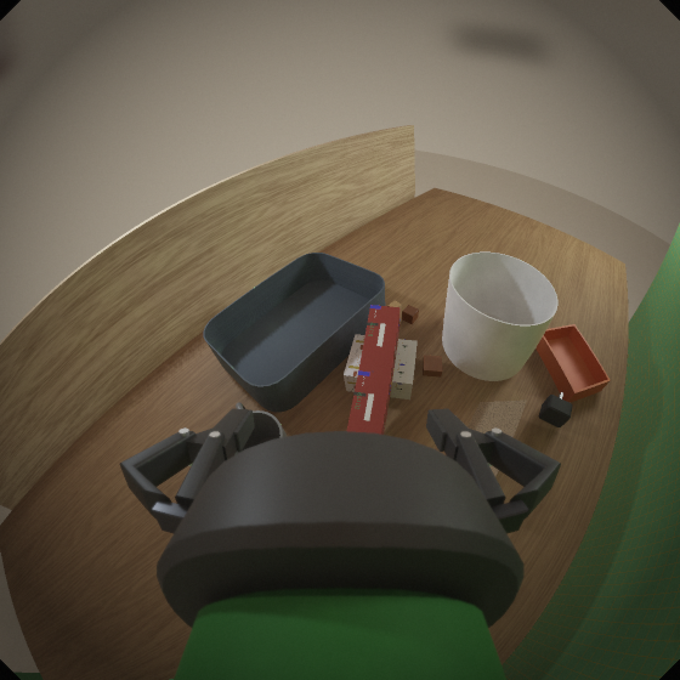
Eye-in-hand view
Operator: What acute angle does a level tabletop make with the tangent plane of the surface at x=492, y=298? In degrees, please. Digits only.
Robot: 87
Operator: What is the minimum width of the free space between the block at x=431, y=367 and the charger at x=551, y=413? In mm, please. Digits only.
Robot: 177
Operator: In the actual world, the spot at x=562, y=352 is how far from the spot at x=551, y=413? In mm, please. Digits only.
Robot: 164
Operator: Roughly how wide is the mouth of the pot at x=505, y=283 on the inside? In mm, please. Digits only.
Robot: 174
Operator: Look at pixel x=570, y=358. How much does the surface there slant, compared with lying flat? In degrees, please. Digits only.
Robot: 0
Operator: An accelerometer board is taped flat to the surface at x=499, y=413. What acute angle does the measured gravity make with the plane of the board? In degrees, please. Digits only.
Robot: 46
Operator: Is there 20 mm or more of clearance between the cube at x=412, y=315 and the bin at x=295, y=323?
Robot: Yes
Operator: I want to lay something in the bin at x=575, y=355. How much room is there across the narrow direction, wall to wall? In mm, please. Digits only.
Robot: 92
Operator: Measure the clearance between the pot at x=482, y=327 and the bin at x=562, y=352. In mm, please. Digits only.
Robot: 17
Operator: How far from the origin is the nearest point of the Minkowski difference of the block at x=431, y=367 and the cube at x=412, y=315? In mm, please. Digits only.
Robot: 86
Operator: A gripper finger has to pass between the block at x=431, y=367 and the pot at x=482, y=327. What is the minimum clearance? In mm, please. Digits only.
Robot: 16
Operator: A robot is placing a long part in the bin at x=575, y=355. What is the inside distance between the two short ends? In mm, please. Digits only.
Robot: 131
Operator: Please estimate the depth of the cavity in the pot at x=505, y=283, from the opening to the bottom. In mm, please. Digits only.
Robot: 135
